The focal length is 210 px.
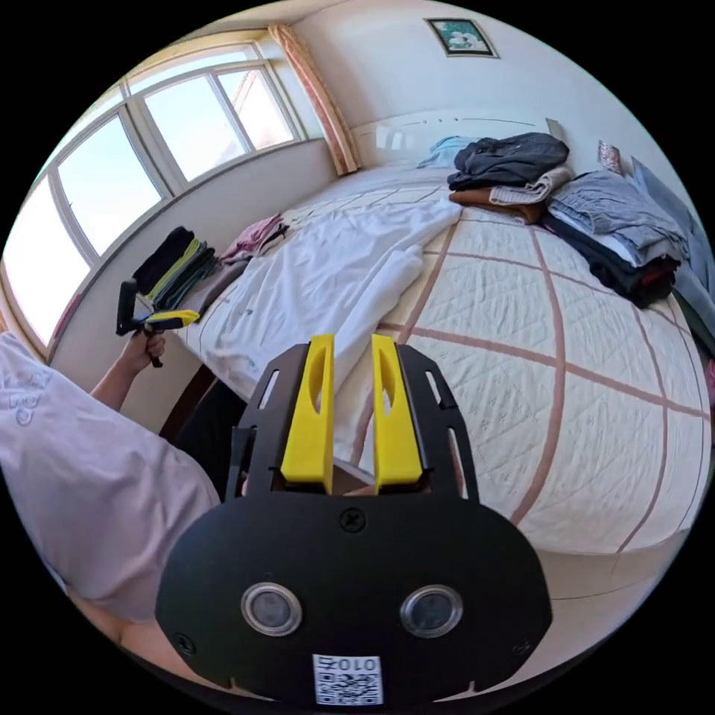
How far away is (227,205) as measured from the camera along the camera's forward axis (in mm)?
955

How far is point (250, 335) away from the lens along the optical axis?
0.350 metres

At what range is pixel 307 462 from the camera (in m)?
0.062

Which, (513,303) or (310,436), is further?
(513,303)

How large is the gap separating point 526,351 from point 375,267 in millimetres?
270

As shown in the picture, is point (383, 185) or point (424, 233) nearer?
point (424, 233)

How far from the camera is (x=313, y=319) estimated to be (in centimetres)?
31.0

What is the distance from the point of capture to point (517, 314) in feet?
0.666

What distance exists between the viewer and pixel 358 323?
0.261 m

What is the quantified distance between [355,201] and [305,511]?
3.287 feet

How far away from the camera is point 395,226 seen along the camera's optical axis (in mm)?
436

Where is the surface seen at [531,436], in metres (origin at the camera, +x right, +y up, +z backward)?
(0.151, -0.062, -0.139)

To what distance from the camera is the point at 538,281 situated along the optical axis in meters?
0.221

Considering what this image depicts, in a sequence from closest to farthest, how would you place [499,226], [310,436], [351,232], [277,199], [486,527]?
1. [486,527]
2. [310,436]
3. [499,226]
4. [351,232]
5. [277,199]

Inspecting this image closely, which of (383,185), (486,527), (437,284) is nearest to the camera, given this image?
(486,527)

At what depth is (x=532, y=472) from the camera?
0.125 meters

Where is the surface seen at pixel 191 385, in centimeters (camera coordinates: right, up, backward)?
(-117.8, -14.5, -118.4)

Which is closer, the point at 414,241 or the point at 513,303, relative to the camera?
the point at 513,303

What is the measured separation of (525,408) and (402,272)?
0.231m

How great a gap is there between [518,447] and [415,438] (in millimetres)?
144

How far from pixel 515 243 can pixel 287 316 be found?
44.5cm

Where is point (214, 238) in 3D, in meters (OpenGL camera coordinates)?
(-0.908, 0.792, -0.982)

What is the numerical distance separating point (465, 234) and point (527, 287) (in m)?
0.199
